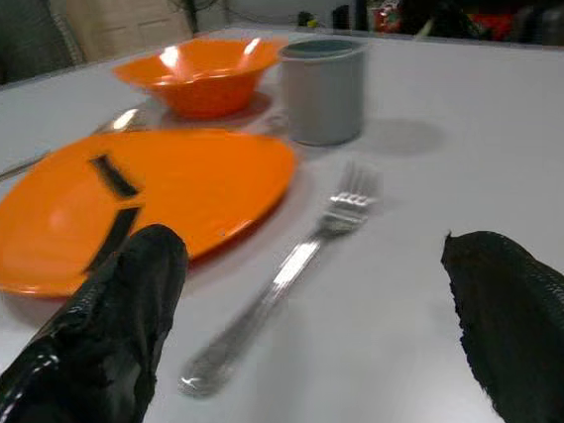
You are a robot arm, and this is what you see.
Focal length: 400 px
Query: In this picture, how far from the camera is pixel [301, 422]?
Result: 16.1 cm.
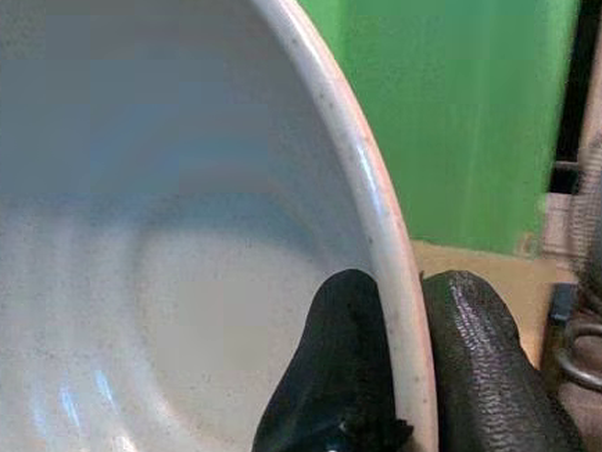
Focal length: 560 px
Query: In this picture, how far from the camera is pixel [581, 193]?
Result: 84.1 cm.
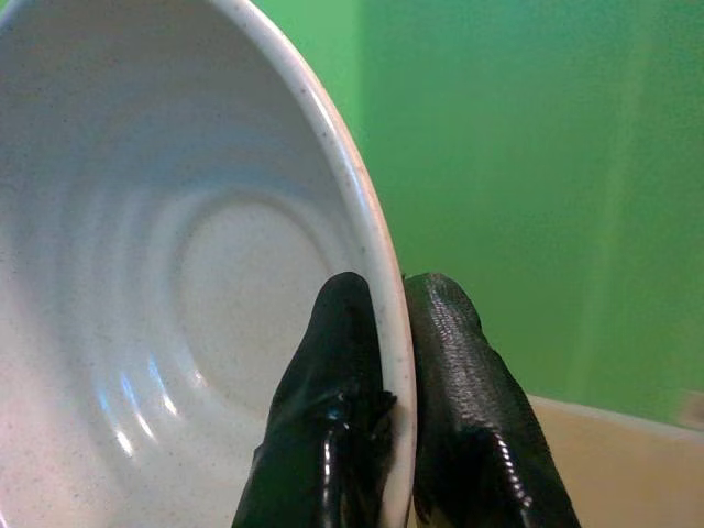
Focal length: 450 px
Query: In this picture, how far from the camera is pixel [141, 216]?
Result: 14.0 cm.
